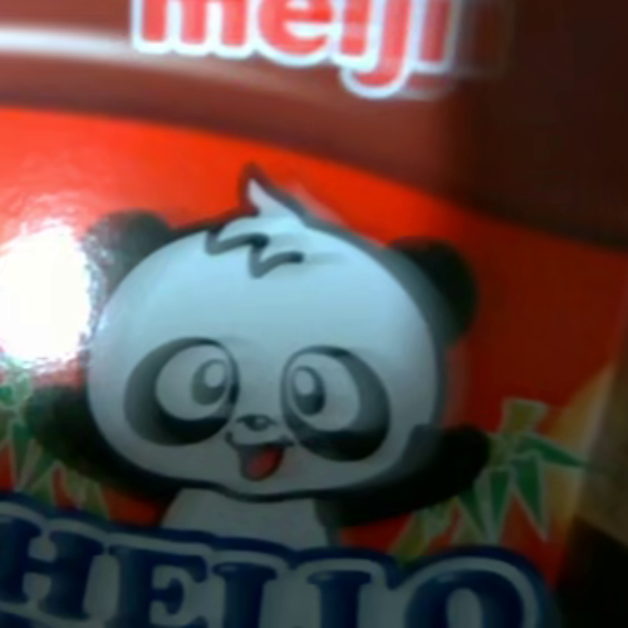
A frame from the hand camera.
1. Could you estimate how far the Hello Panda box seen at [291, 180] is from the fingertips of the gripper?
About 61 millimetres.
